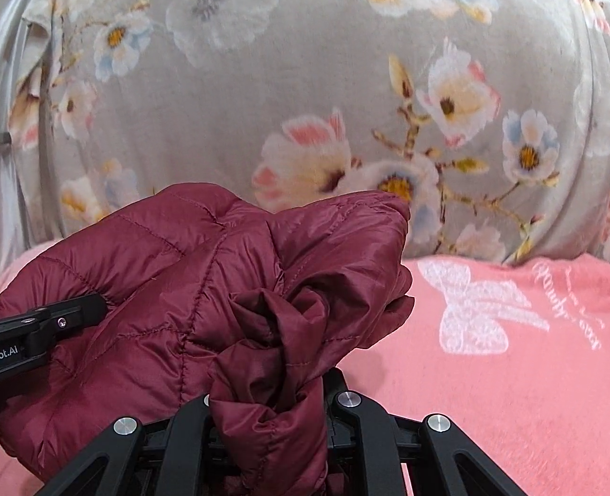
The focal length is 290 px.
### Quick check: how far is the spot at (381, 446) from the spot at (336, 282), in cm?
around 5.8 cm

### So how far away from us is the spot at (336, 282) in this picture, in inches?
around 4.1 in

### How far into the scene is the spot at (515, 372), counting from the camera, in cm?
around 26.9 cm

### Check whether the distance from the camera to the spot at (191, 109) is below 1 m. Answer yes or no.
yes

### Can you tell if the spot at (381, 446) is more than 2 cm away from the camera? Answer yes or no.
yes

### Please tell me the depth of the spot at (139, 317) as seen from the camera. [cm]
around 10.0 cm

